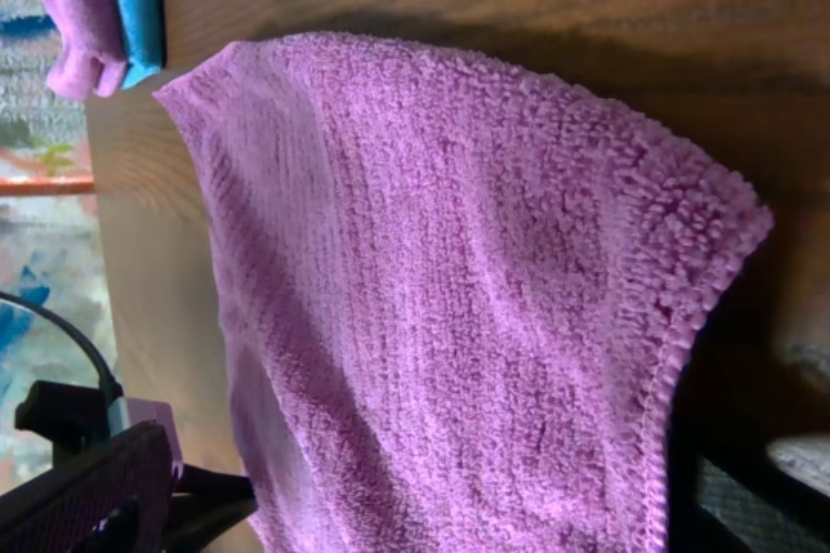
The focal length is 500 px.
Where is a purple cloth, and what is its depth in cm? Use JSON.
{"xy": [484, 243], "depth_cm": 11.8}
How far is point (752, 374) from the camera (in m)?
0.08
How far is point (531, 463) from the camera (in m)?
0.12
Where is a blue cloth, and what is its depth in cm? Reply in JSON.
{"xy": [142, 22], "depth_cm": 34.2}
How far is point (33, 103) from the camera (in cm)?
99.1
